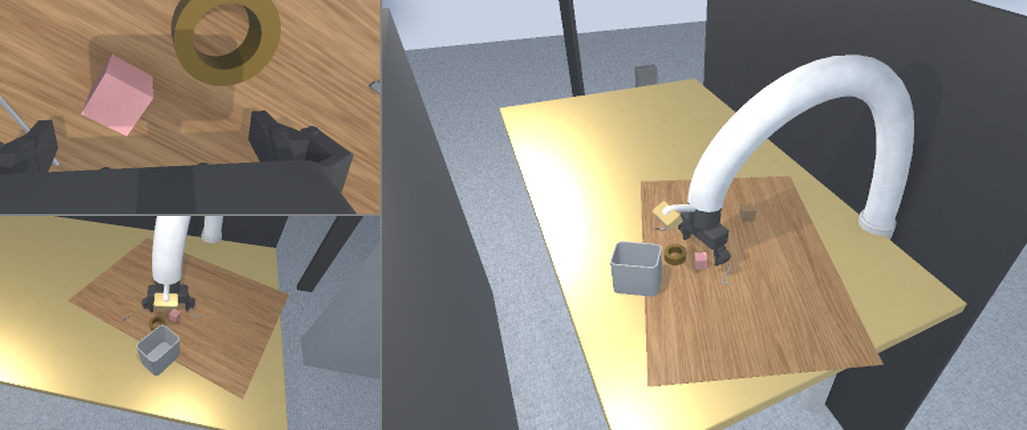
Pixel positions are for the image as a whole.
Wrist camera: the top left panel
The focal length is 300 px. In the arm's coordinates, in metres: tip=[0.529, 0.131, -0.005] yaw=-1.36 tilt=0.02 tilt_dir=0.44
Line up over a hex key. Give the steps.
Hex key: pixel (7, 108)
Going straight down, the gripper lands at: (152, 109)
Gap right in the image ≈ -0.082 m
Gap up in the image ≈ 0.006 m
Image right, in the arm's axes = (cos(yaw), sin(yaw)) = (cos(-1.36), sin(-1.36)) = (0.209, -0.978)
Image up, in the arm's axes = (-sin(yaw), cos(yaw)) = (0.978, 0.209)
Move = gap right * image right + gap up * image up = -0.082 * (0.209, -0.978) + 0.006 * (0.978, 0.209) = (-0.011, 0.081) m
Goal = tip + move = (0.529, 0.131) + (-0.011, 0.081) = (0.518, 0.212) m
Length of the move = sqrt((-0.011)^2 + 0.081^2) = 0.082 m
Lined up to begin with (within 0.02 m)? 0.082 >= 0.02, so no
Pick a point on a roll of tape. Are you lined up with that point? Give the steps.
Roll of tape: pixel (250, 48)
Going straight down, the gripper lands at: (152, 109)
Gap right in the image ≈ 0.050 m
Gap up in the image ≈ 0.039 m
Image right, in the arm's axes = (cos(yaw), sin(yaw)) = (cos(-1.36), sin(-1.36)) = (0.209, -0.978)
Image up, in the arm's axes = (-sin(yaw), cos(yaw)) = (0.978, 0.209)
Move = gap right * image right + gap up * image up = 0.050 * (0.209, -0.978) + 0.039 * (0.978, 0.209) = (0.049, -0.041) m
Goal = tip + move = (0.529, 0.131) + (0.049, -0.041) = (0.578, 0.090) m
Length of the move = sqrt(0.049^2 + (-0.041)^2) = 0.064 m
Lined up (within 0.02 m)? 0.064 >= 0.02, so no
